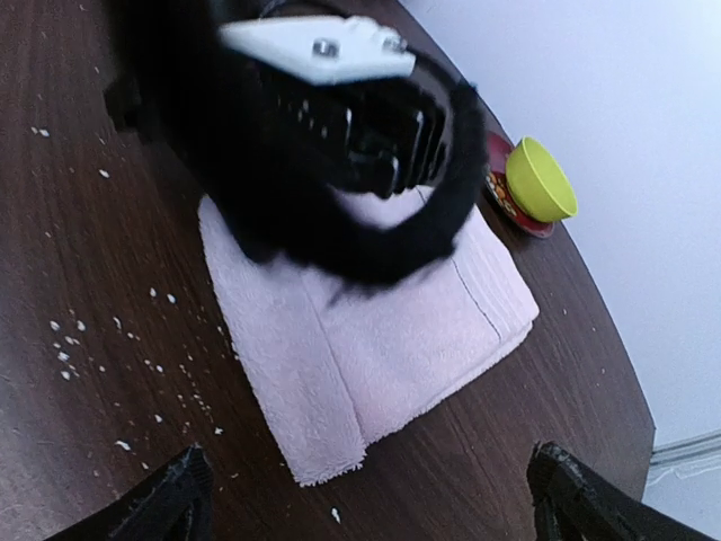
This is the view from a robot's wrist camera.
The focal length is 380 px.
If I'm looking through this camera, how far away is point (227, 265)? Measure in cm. 18.2
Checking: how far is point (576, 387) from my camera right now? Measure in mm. 364
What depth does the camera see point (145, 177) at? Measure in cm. 18.9
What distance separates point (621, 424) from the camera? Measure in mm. 409
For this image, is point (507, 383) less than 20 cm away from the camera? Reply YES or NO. NO
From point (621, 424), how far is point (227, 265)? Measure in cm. 52.0
